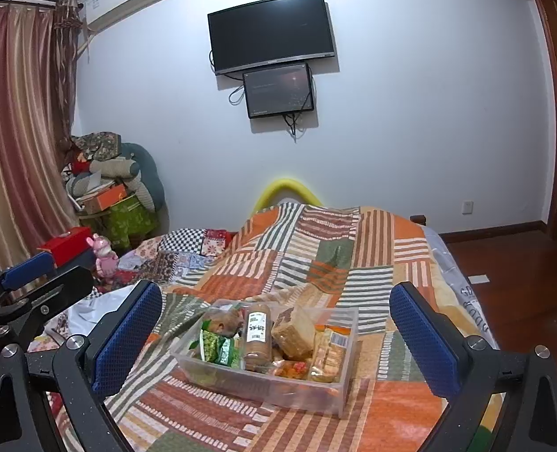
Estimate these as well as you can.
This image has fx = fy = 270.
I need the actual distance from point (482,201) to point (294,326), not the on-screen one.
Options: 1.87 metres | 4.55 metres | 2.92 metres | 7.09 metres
1.87 metres
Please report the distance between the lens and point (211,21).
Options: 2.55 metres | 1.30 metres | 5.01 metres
1.30 metres
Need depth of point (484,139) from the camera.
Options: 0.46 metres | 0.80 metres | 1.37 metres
1.37 metres
